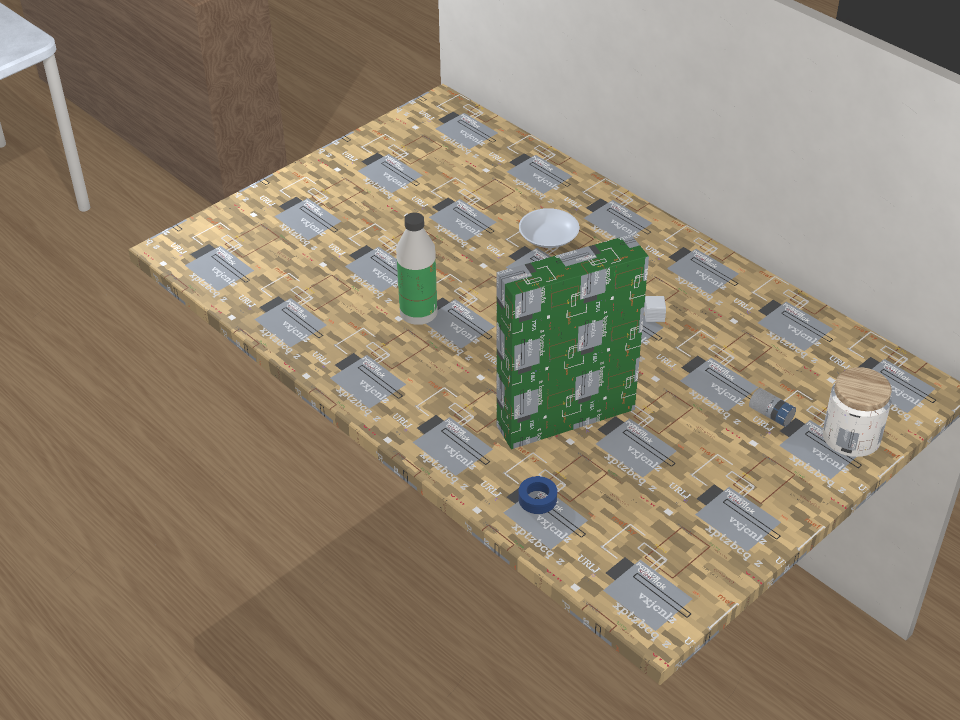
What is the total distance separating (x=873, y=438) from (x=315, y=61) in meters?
2.405

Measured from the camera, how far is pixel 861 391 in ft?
6.804

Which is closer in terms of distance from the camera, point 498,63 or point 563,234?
point 563,234

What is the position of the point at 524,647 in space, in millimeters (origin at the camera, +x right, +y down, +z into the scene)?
(80, 516, 2648)

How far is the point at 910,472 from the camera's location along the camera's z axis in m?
2.429

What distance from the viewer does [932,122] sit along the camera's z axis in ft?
6.727

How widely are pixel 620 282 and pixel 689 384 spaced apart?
30.0 centimetres

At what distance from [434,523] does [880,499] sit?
33.40 inches

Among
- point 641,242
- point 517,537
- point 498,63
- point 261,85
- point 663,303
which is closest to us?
point 517,537

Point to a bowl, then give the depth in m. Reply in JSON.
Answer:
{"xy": [549, 227], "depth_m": 2.517}

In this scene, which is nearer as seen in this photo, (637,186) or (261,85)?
(637,186)

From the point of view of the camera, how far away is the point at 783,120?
2254 millimetres

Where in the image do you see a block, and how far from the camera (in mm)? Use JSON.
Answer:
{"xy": [655, 309], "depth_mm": 2326}

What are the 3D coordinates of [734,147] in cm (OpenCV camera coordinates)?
(40.7, -34.0, 236.0)

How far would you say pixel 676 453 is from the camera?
2138 millimetres

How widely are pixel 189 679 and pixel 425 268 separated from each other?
0.889m

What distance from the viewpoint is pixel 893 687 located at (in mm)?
2581

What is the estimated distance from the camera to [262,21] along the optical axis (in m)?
3.339

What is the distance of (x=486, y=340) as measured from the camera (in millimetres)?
2317
